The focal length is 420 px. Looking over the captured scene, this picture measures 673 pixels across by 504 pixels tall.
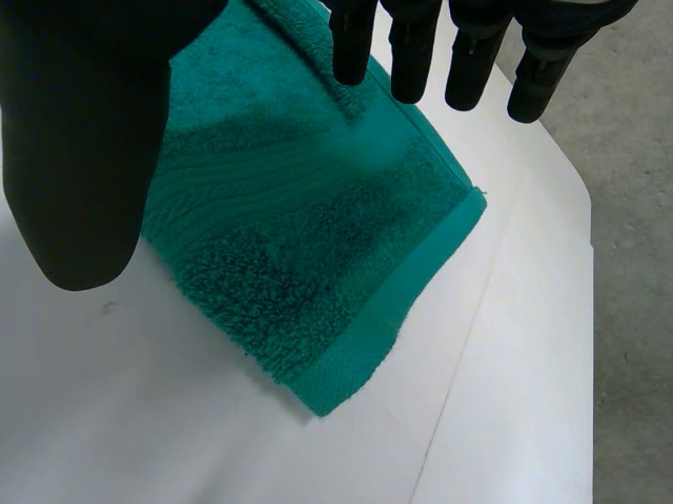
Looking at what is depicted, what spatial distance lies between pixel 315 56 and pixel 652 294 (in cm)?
66.1

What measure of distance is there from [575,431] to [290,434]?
220 millimetres

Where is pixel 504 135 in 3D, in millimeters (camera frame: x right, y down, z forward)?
(185, -122, 446)

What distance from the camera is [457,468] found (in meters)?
0.191

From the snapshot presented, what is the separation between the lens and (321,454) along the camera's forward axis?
6.02 inches

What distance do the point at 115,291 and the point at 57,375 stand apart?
2.9cm

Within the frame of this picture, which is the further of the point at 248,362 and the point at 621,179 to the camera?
the point at 621,179

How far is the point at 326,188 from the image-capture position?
215mm

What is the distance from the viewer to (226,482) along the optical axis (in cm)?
12.9

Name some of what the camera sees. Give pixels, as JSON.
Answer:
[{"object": "green towel", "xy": [306, 231]}]

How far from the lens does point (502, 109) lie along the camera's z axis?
1.601ft

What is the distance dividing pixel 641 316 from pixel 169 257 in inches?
30.07

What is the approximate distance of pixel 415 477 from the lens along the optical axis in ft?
0.573

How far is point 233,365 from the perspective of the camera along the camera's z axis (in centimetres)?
14.7

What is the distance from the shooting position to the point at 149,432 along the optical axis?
122 mm

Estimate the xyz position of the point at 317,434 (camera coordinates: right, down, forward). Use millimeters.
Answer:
(-6, 70, 155)

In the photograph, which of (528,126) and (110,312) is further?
(528,126)
